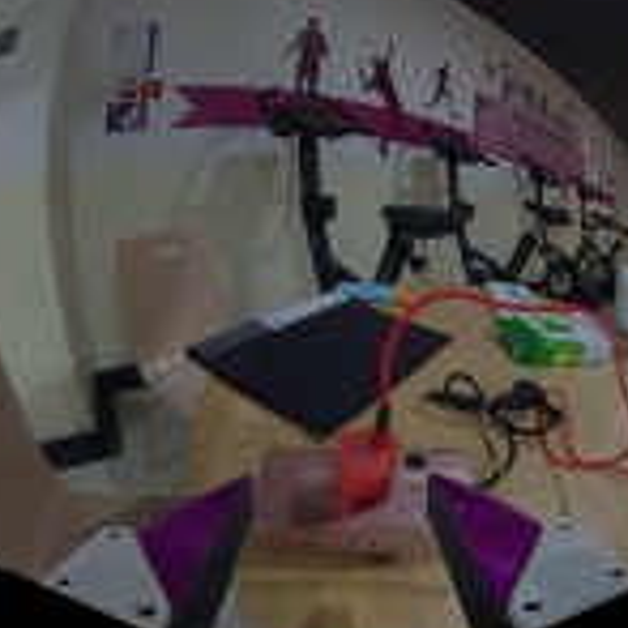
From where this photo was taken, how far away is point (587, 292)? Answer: 2.64 meters
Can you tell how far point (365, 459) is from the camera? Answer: 0.21 meters
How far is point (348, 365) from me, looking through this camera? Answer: 0.46 meters
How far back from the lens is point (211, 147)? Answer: 1.65 meters
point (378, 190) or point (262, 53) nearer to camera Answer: Point (262, 53)
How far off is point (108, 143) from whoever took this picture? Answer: 1.38 meters
